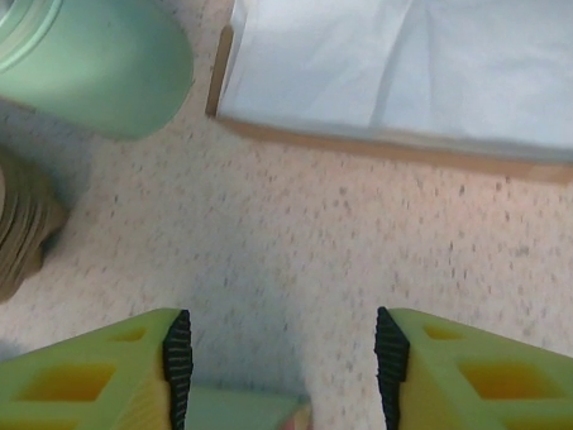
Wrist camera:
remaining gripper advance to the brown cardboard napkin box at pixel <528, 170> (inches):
6.2
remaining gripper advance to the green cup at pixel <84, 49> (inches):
8.0
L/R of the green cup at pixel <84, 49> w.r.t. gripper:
left
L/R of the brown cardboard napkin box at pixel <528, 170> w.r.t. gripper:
right
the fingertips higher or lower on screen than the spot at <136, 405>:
higher
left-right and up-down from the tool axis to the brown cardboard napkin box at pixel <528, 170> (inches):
right: 5.1; down: 2.0
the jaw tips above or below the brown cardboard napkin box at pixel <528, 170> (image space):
below
